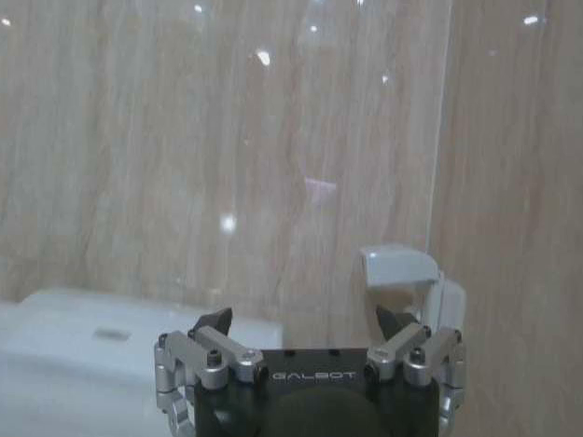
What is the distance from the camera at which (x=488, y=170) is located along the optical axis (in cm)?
42.6

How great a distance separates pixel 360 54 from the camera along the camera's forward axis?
60.5cm

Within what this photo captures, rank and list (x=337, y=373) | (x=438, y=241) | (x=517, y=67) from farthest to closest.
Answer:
1. (x=438, y=241)
2. (x=517, y=67)
3. (x=337, y=373)

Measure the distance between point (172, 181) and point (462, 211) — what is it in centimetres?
53.1

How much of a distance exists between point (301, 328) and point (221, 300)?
6.41 inches

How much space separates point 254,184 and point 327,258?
181mm

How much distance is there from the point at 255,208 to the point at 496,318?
1.354ft

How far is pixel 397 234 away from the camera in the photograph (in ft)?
1.90

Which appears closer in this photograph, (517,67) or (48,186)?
(517,67)

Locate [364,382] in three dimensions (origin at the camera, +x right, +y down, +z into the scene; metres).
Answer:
(0.029, 0.048, 0.118)

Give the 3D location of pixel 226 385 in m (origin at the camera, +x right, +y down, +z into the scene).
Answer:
(-0.027, 0.052, 0.124)

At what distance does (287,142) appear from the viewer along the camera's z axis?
0.60 meters

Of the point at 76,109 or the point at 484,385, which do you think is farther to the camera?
the point at 76,109

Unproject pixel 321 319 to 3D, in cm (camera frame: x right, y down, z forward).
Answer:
(5.8, 14.6, 58.2)

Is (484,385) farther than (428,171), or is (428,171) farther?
(428,171)

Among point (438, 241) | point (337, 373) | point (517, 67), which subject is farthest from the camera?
point (438, 241)

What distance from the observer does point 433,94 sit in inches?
23.30

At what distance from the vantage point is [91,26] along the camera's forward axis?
631 millimetres

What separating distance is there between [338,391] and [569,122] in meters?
0.34

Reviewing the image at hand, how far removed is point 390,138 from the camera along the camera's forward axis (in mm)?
590

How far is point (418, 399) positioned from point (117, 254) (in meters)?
0.63

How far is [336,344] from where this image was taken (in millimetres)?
577

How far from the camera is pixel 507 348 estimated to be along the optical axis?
0.35 metres
